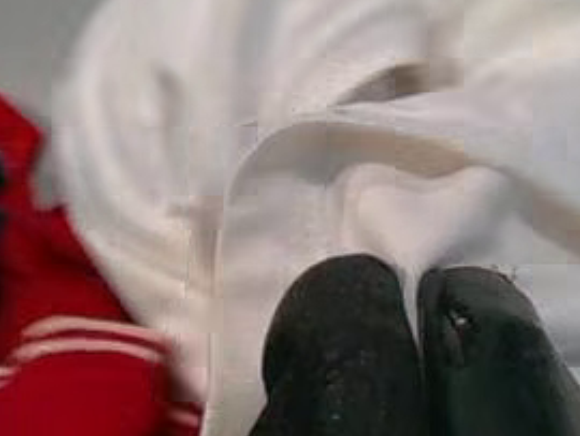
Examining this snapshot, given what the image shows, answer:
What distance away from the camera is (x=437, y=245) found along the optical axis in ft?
0.355

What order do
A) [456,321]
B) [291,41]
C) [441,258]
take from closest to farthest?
[456,321] < [441,258] < [291,41]

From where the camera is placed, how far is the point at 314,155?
0.432ft

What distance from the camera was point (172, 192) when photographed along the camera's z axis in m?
0.217

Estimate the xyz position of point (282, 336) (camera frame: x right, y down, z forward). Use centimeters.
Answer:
(-0.1, 1.1, 8.2)

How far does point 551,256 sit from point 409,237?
0.027m

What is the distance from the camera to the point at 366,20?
18.8 centimetres

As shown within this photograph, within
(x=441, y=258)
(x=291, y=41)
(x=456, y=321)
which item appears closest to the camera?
(x=456, y=321)

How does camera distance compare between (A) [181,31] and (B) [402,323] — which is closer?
(B) [402,323]

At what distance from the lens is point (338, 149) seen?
0.131 m

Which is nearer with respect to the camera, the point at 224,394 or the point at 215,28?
the point at 224,394

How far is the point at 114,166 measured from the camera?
0.239 m

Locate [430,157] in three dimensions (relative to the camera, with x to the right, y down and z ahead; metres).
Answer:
(0.020, -0.008, 0.126)

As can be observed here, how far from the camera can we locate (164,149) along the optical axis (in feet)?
0.748

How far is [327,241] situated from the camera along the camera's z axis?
122 mm

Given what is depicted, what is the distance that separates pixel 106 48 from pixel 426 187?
17.8cm

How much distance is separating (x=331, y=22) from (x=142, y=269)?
7.8 centimetres

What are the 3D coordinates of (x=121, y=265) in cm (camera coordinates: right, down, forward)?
(-4.3, 1.2, 22.6)

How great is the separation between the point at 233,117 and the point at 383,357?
125mm

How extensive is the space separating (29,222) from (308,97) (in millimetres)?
201

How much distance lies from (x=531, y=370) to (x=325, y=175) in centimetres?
6.6

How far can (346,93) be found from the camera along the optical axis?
16.7 centimetres
